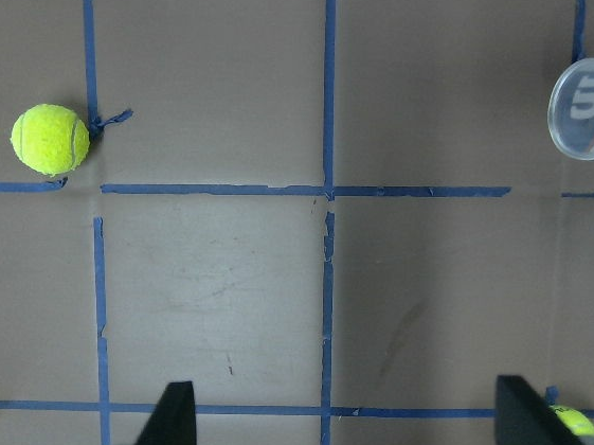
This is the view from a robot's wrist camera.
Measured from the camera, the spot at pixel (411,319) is 20.6 inches away.
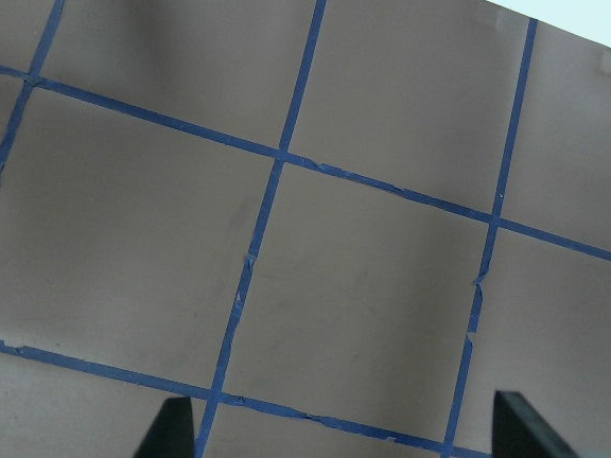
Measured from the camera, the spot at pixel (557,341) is 20.7 inches away.
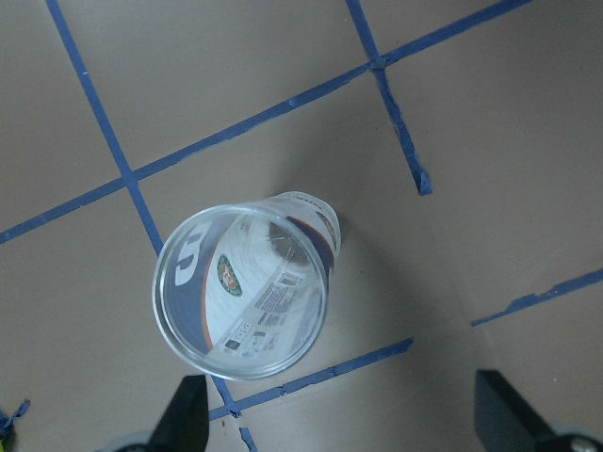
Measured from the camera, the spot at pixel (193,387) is 5.4 inches away.
